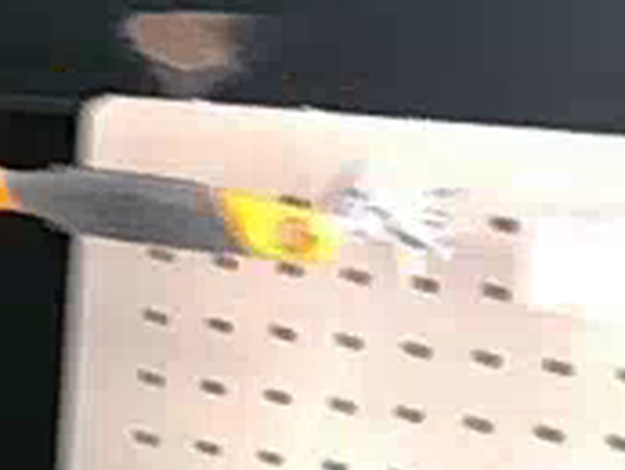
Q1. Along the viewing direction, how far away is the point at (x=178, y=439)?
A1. approximately 36.5 centimeters

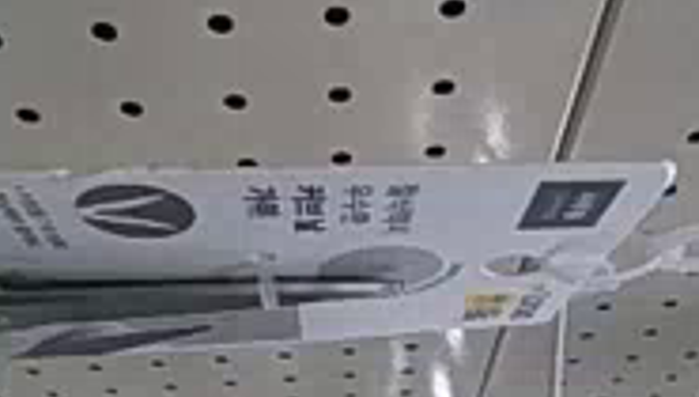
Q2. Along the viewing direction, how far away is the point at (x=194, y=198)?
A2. approximately 11.6 centimeters

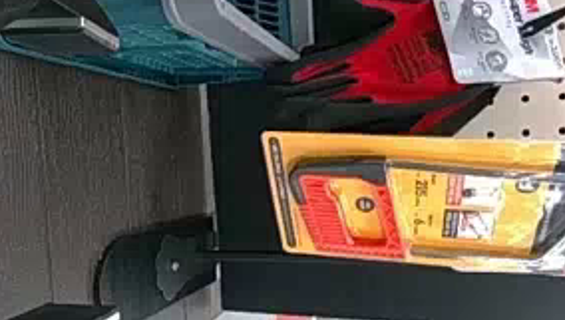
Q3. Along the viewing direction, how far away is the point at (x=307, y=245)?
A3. approximately 33.7 centimeters

